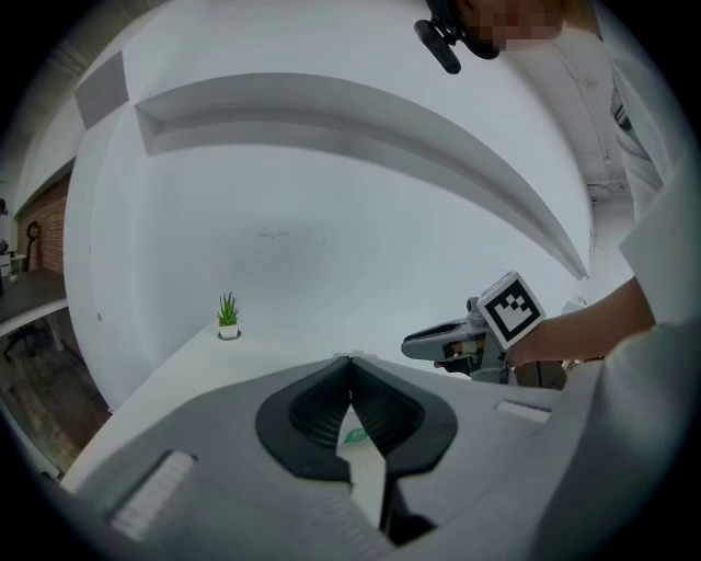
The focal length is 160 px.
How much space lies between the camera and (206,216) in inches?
16.10

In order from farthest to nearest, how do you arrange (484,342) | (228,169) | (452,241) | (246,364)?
1. (452,241)
2. (228,169)
3. (246,364)
4. (484,342)

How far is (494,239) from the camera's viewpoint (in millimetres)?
652

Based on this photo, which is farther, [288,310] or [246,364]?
[288,310]

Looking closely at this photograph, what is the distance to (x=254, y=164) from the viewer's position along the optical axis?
41.4cm

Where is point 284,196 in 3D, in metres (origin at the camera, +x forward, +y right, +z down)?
(0.453, -0.202, -0.248)

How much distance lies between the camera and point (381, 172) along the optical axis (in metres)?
0.497

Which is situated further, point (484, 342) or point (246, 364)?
point (246, 364)

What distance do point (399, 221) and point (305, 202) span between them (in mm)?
316

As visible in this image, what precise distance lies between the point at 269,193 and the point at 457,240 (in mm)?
708

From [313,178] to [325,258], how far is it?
0.255 metres

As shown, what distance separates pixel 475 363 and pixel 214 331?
1.991 ft

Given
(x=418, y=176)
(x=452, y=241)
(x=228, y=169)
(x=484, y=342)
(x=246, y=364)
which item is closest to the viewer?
(x=484, y=342)

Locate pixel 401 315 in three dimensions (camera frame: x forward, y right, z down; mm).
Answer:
(604, 193, 141)

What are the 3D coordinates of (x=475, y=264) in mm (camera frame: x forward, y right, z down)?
(646, 570, -61)

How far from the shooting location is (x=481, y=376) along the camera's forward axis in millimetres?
160

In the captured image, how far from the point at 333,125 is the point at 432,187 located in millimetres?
417

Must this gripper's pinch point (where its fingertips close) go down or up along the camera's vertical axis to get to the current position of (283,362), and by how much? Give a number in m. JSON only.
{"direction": "down", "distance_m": 0.145}

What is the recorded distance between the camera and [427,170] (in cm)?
52.7

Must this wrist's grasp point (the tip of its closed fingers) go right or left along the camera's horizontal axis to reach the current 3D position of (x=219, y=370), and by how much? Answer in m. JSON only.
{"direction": "left", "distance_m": 0.283}

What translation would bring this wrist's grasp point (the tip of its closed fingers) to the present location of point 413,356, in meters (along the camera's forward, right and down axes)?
(0.117, 0.087, 0.066)

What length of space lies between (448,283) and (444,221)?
25.0cm

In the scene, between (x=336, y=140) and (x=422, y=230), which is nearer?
(x=336, y=140)

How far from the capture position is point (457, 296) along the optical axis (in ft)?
2.137

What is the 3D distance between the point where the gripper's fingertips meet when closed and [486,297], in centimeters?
15.7

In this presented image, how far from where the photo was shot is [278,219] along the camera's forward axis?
462 mm

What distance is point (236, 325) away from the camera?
39.3 centimetres
